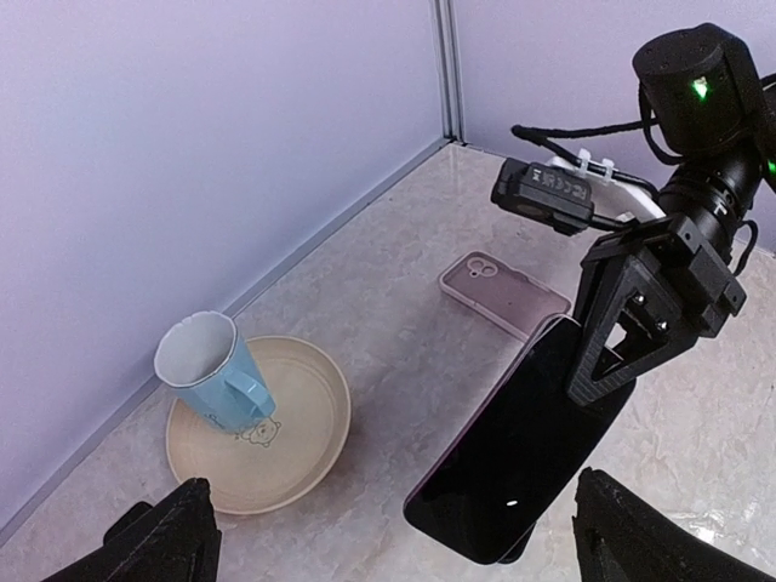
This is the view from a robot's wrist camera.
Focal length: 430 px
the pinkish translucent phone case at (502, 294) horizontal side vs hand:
right
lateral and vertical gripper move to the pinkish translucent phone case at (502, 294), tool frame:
right: 13.1 centimetres, down: 12.7 centimetres
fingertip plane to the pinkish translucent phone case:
36.9 centimetres
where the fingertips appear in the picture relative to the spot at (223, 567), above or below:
above
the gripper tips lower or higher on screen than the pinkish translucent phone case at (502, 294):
lower
